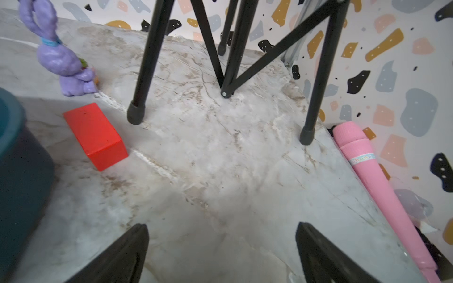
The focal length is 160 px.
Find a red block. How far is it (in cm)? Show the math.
Position in the image: (99, 139)
Edges: (80, 107), (114, 164)
Size in pixels = √((114 - 80)² + (164 - 107)²) = 66 px
Physical size ≈ 6.2 cm
Depth = focal length · physical size / size in pixels = 160 · 6.2 / 66 = 15.0 cm
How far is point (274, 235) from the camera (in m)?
0.15
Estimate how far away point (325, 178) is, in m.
0.21
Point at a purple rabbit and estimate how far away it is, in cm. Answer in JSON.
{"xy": [57, 58], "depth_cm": 16.5}
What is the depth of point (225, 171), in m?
0.18
